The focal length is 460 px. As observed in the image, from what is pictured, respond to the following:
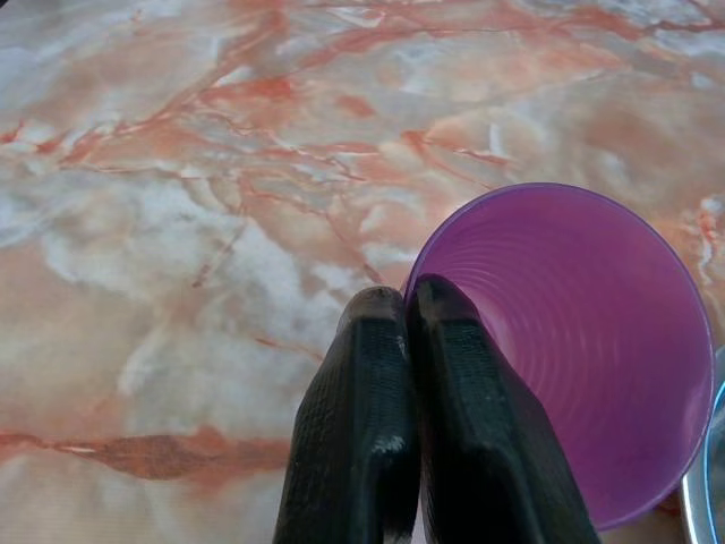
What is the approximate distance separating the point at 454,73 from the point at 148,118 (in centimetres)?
21.3

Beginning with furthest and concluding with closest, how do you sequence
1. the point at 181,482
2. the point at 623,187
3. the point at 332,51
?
the point at 332,51 > the point at 623,187 > the point at 181,482

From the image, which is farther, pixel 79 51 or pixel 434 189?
pixel 79 51

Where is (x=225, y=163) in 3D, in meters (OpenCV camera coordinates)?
(-0.081, -0.062, 0.264)

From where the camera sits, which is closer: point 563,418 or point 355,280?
point 563,418

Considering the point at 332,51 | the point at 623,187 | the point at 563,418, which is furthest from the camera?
the point at 332,51

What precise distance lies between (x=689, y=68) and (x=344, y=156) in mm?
312

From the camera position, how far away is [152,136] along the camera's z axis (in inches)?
10.71

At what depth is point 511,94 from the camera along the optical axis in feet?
1.08

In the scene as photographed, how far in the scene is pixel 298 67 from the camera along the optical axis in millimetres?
325

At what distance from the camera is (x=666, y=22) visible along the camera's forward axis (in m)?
0.42

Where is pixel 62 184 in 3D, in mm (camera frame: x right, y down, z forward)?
(-163, -47, 245)

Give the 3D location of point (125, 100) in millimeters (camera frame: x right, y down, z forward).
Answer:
(-153, -108, 289)

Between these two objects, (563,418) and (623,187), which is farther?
(623,187)

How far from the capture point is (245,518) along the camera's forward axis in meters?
0.16

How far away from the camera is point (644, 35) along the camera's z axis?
1.317ft

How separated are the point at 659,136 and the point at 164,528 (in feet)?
1.20

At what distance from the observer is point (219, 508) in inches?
6.51

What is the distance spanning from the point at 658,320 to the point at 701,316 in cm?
1.1

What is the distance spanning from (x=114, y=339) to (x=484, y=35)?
0.35m

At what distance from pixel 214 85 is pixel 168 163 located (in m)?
0.08

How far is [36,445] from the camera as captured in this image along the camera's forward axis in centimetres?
17.2

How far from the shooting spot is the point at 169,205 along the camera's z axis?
24.3 centimetres
